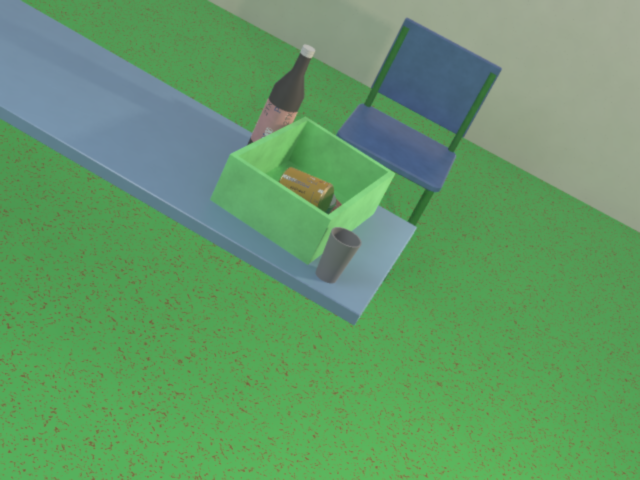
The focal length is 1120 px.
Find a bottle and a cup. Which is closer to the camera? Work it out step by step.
Bottle: pixel (284, 98), depth ≈ 258.6 cm
Cup: pixel (337, 254), depth ≈ 231.1 cm
Depths: 231.1 < 258.6
Answer: cup
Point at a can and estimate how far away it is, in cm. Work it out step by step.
Pixel: (308, 187)
Opposite edges: (285, 170), (331, 200)
Size in the image = √((331 - 285)² + (200 - 170)²) = 55 px
Physical size ≈ 12.1 cm
Depth = focal length · physical size / size in the image = 1120 · 12.1 / 55 = 246.4 cm
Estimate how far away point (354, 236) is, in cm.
235.2
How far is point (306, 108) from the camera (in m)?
5.421
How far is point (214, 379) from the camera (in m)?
3.428
